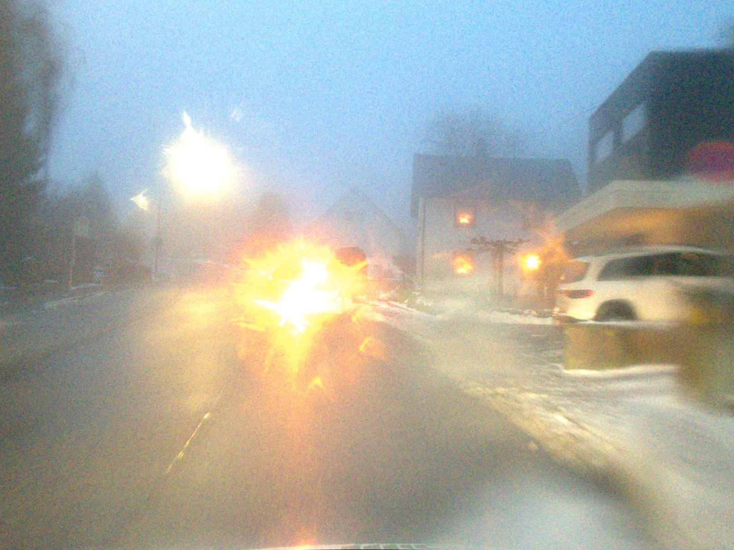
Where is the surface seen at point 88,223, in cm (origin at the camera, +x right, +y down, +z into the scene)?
(-1231, -217, 3260)

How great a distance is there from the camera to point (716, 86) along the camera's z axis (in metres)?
15.4

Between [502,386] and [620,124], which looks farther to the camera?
[620,124]

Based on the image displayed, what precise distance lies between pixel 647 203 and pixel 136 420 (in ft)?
33.0

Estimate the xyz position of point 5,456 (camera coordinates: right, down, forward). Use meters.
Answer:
(-3.06, 1.46, 6.25)

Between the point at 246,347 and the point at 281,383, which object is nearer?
the point at 281,383

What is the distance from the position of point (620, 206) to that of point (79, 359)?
10200mm

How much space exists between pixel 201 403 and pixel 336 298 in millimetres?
12430

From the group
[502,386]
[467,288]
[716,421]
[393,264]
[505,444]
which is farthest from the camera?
[393,264]

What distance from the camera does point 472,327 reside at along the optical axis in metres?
20.0

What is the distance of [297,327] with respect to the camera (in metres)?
20.8

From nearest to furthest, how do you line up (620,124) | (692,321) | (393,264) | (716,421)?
(716,421)
(692,321)
(620,124)
(393,264)

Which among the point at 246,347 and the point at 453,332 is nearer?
the point at 246,347

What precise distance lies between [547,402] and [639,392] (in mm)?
1757

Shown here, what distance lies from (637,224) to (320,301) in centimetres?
863

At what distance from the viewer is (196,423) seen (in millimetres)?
7460

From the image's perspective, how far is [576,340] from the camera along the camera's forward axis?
12093mm

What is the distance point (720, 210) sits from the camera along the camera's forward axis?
46.6ft

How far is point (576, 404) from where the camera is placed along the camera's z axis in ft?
28.1

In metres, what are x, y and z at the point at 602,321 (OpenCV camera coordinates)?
(3.89, 0.73, 12.30)

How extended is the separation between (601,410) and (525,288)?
3447cm

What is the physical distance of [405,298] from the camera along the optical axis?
2949 centimetres

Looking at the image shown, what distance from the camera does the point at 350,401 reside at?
8.95m
